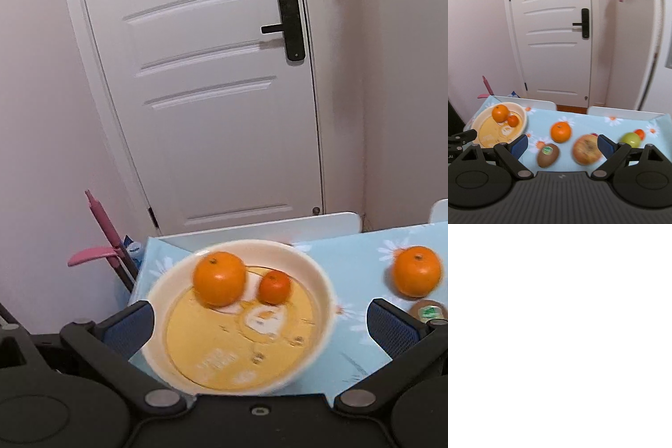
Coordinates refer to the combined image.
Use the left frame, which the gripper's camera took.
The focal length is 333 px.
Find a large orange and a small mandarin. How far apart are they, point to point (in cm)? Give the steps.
Large orange: pixel (219, 278), depth: about 34.0 cm
Small mandarin: pixel (274, 287), depth: about 34.1 cm
Difference across the image: about 5.8 cm
Depth difference = 34.1 - 34.0 = 0.1 cm
Straight-line distance = sqrt(difference across the image^2 + depth difference^2) = sqrt(5.8^2 + 0.1^2) = 5.8 cm
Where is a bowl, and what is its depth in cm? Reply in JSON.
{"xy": [322, 289], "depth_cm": 33.4}
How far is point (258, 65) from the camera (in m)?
1.089
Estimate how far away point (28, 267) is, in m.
0.702
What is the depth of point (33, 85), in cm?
74.1
